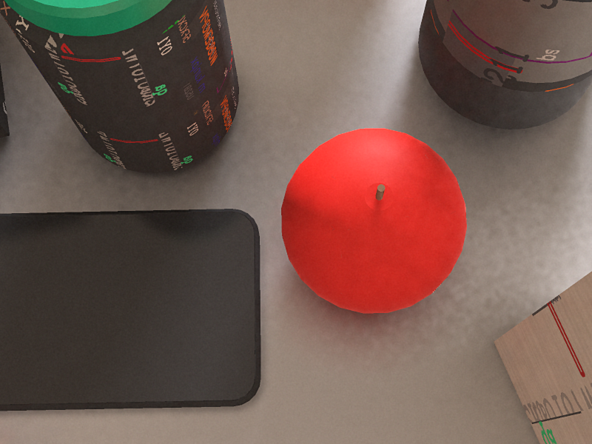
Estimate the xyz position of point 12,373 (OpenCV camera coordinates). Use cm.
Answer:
(-10.8, 5.8, 36.1)

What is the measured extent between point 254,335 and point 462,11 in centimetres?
14.3

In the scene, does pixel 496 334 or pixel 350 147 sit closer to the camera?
pixel 350 147

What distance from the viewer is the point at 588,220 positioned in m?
0.381

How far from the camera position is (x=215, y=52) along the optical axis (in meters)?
0.322

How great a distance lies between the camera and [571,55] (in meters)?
0.323

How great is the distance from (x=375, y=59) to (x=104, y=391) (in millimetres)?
176

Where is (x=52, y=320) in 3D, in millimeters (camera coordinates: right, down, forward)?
(-94, 38, 366)

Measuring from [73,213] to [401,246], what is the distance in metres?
0.138

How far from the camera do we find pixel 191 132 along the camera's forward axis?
35.4cm

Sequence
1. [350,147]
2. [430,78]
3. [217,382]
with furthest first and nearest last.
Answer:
[430,78], [217,382], [350,147]

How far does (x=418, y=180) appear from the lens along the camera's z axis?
0.323 m

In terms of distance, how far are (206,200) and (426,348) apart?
0.107 metres

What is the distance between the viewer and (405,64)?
40.0 cm

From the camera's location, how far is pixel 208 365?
36.0cm

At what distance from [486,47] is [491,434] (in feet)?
0.476

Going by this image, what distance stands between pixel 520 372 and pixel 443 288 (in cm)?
4.7

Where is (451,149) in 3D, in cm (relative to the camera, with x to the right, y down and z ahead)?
(6.4, -3.0, 39.0)

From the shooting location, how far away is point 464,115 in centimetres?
39.3

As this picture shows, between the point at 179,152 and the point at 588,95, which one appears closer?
the point at 179,152

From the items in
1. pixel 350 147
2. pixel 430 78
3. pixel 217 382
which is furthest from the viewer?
pixel 430 78

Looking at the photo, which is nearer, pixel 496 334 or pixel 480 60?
pixel 480 60

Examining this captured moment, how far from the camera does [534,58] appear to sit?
32.7 cm
